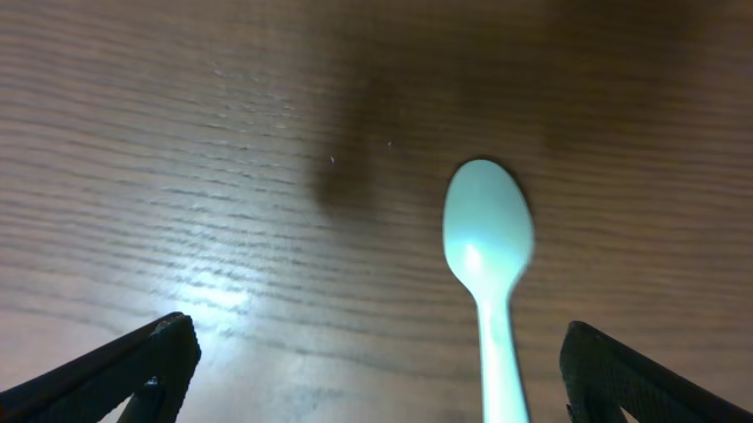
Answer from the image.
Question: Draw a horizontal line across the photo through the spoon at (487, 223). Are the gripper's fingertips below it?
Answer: Yes.

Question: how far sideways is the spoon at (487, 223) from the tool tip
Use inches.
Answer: Maybe 1.7 inches right.

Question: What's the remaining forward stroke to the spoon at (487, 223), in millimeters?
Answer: The spoon at (487, 223): 57 millimeters.

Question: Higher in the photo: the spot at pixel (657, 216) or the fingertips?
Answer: In the photo, the spot at pixel (657, 216) appears higher than the fingertips.

